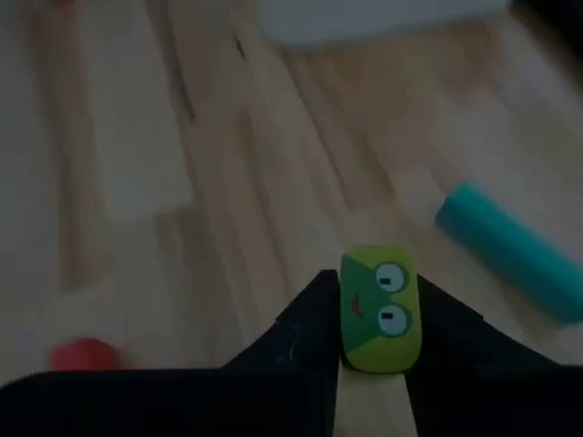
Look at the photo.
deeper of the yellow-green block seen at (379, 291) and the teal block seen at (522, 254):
The teal block
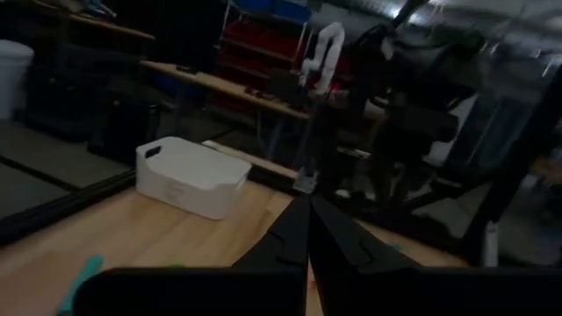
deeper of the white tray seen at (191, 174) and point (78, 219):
The white tray seen at (191, 174)
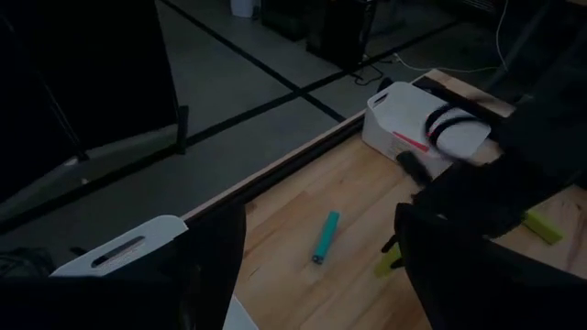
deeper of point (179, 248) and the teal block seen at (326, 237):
The teal block seen at (326, 237)
